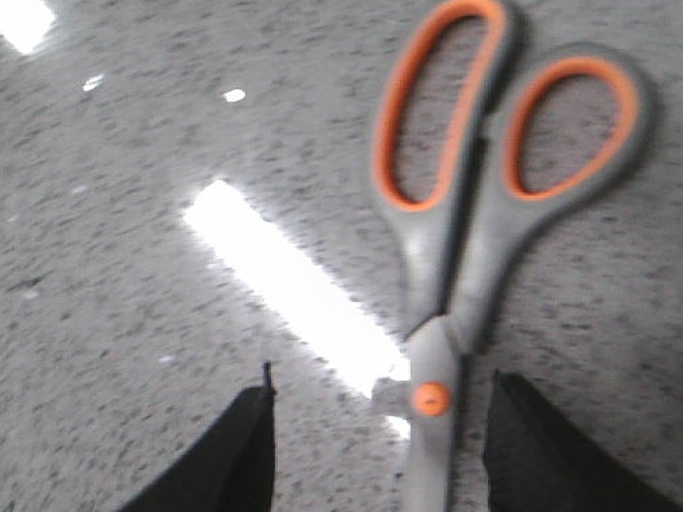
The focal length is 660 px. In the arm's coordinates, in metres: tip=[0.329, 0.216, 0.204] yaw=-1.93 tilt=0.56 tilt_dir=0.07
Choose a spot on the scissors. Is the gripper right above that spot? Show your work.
Scissors: pixel (461, 236)
Spot straight below the gripper: (453, 395)
Gap right in the picture ~ 0.004 m
Gap up in the picture ~ 0.045 m
Picture right, in the arm's axes = (cos(yaw), sin(yaw)) = (cos(-1.93), sin(-1.93)) = (-0.352, -0.936)
Picture up, in the arm's axes = (-sin(yaw), cos(yaw)) = (0.936, -0.352)
Move = gap right * picture right + gap up * picture up = 0.004 * (-0.352, -0.936) + 0.045 * (0.936, -0.352) = (0.041, -0.020) m
Goal = tip + move = (0.329, 0.216) + (0.041, -0.020) = (0.370, 0.196) m
Distance to move = sqrt(0.041**2 + (-0.020)**2) = 0.046 m
Lined up (within 0.02 m)? 0.046 >= 0.02, so no
